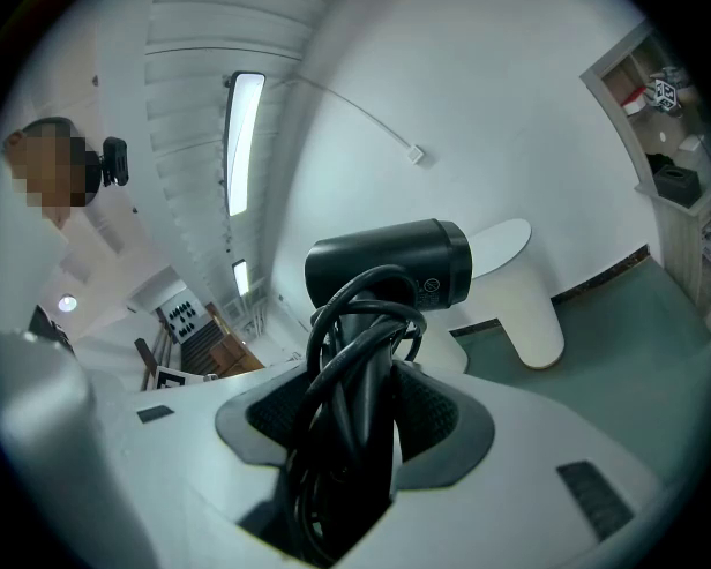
Please estimate how far point (264,245) lies from point (208,358). Report lengths in centimetres. No need to be exact. -> 322
So how far away from us is point (316,358) in this picture in centimetres? No need to be exact. -> 10
camera distance: point (257,291) less than point (342,192)? Write 1 for yes and 0 for no. -> 0
